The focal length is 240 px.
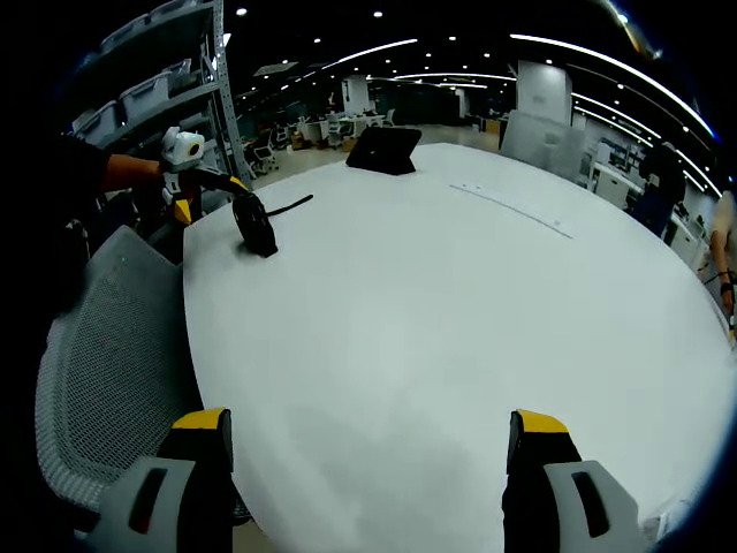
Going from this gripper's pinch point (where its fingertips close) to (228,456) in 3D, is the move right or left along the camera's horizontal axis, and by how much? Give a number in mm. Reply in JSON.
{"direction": "left", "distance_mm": 64}

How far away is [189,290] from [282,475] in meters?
0.310

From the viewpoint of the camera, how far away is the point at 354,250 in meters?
0.328

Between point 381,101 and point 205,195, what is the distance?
5609 mm

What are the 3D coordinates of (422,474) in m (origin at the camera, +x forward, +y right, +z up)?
(0.136, 0.036, -0.130)

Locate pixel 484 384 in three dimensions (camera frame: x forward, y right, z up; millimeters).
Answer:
(181, 96, -79)

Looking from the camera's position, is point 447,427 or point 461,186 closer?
point 447,427

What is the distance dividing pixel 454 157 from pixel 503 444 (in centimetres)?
80.4

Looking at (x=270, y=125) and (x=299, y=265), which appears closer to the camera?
(x=299, y=265)

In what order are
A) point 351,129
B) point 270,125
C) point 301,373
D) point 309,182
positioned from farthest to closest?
point 270,125, point 351,129, point 309,182, point 301,373

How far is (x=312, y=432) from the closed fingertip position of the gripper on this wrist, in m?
0.078

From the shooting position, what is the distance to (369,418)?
0.559 ft

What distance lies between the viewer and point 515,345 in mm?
204

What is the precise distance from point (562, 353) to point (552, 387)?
0.045m

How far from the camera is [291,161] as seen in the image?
11.711ft

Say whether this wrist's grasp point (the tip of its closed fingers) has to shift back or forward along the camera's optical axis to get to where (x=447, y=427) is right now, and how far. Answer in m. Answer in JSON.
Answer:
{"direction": "forward", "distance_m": 0.034}

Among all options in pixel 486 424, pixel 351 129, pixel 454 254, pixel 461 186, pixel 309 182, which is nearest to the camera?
pixel 486 424

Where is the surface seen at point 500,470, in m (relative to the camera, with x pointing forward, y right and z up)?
(0.127, 0.096, -0.134)

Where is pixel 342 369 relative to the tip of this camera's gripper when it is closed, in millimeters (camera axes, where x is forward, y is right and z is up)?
(78, -29, -6)

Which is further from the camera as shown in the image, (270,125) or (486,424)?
(270,125)

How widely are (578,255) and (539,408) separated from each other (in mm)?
297

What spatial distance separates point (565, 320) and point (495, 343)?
108 mm

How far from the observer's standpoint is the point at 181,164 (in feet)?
0.912

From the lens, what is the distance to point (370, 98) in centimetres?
452.6

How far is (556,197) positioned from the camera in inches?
18.25

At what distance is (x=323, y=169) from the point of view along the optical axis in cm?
64.1

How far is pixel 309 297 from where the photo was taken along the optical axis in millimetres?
269
